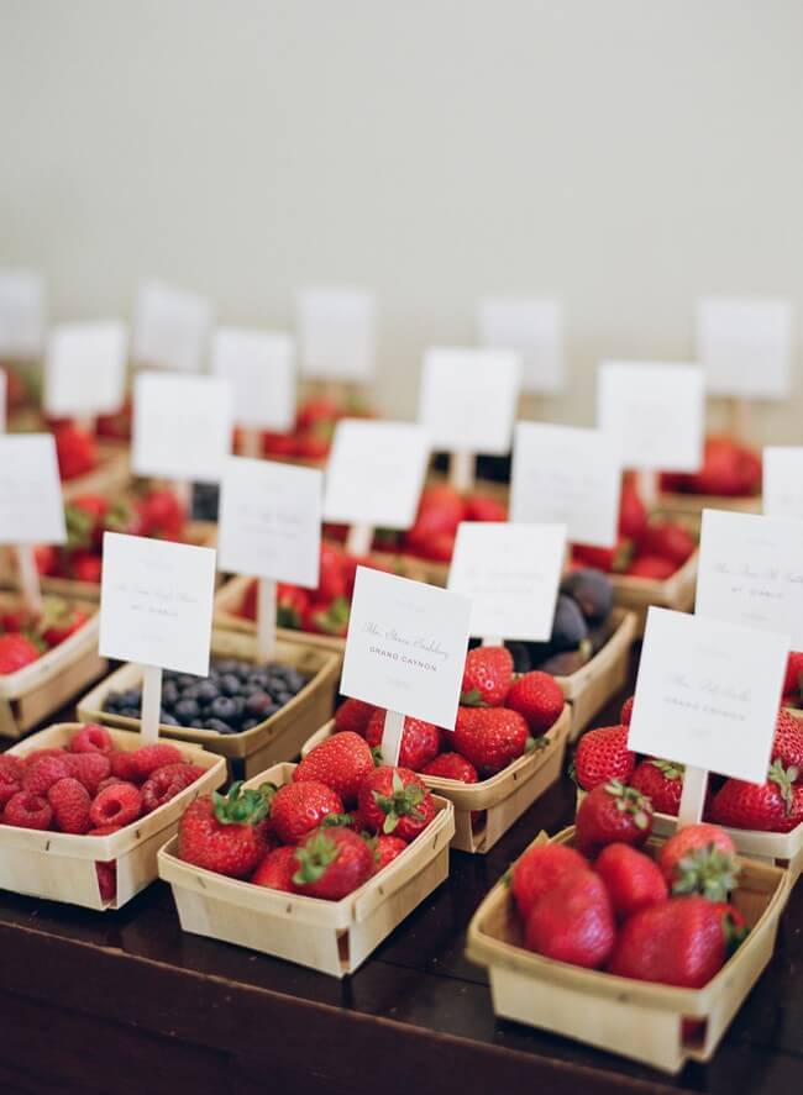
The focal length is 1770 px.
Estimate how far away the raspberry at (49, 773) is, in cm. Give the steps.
Opposite edges: (23, 776), (71, 776)
Real span ≈ 2.4 cm
Span in the image = 71 − 23 = 48 px
Distance = focal length × real span ÷ span in the image = 1770 × 2.4 ÷ 48 = 88.5 cm
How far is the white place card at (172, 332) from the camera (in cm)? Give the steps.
Opposite edges: (172, 284), (172, 371)
Real span ≈ 7.8 cm
Span in the image = 371 − 284 = 87 px
Distance = focal length × real span ÷ span in the image = 1770 × 7.8 ÷ 87 = 158.7 cm
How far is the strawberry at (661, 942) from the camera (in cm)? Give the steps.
Opposite edges: (612, 951), (726, 951)
Real span ≈ 4.7 cm
Span in the image = 726 − 612 = 114 px
Distance = focal length × real span ÷ span in the image = 1770 × 4.7 ÷ 114 = 73.0 cm
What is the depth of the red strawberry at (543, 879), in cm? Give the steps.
Opposite edges: (516, 908), (582, 856)
Real span ≈ 3.7 cm
Span in the image = √((582 − 516)² + (908 − 856)²) = 84 px
Distance = focal length × real span ÷ span in the image = 1770 × 3.7 ÷ 84 = 78.0 cm
